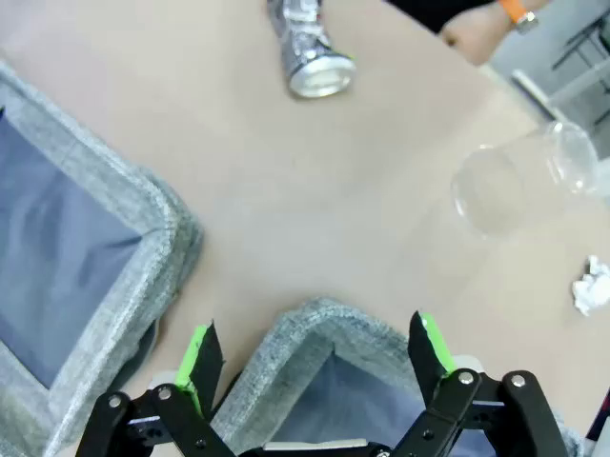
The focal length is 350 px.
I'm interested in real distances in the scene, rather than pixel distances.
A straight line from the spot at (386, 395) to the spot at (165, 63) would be 32.7 centimeters long.
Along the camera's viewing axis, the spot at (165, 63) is 26.1 centimeters out.
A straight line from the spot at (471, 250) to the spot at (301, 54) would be 21.0 centimeters long.
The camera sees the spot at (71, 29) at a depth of 25.2 centimeters.
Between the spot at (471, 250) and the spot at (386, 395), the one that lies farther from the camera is the spot at (471, 250).
